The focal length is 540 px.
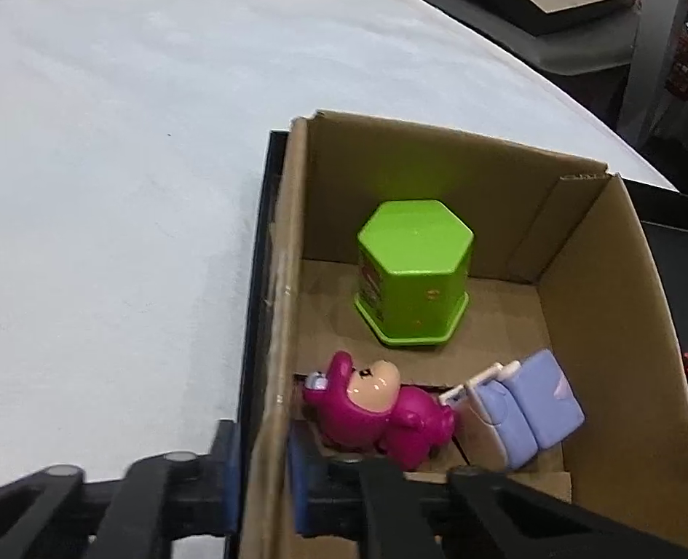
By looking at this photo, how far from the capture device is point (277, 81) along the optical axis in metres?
0.409

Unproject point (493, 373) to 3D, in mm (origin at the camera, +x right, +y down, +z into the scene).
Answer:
(64, 39, 222)

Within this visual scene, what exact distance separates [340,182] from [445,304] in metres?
0.074

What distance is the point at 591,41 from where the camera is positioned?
63.4 centimetres

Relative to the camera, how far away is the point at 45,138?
13.38 inches

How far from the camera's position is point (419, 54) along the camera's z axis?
1.519ft

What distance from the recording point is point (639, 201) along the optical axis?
359mm

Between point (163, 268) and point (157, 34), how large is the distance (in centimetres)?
27.1

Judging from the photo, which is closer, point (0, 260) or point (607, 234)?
point (607, 234)

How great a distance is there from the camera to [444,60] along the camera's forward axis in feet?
1.517

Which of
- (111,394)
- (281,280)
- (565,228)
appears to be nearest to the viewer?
(281,280)

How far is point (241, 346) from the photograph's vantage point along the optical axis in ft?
0.880

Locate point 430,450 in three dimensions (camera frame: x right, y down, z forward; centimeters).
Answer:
(4.2, 7.9, 24.1)

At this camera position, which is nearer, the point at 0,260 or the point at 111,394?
the point at 111,394

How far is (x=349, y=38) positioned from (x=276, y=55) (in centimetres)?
7.6

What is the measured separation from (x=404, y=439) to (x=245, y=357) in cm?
8.3

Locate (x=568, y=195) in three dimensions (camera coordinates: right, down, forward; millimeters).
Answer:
(113, -42, 254)

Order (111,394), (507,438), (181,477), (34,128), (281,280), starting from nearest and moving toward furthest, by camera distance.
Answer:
(181,477), (281,280), (507,438), (111,394), (34,128)

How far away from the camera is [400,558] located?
6.7 cm

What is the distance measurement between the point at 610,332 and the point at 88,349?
0.842 feet

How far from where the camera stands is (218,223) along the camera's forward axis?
0.314 m

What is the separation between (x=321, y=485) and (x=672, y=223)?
1.295 feet

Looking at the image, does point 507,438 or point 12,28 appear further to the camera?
point 12,28
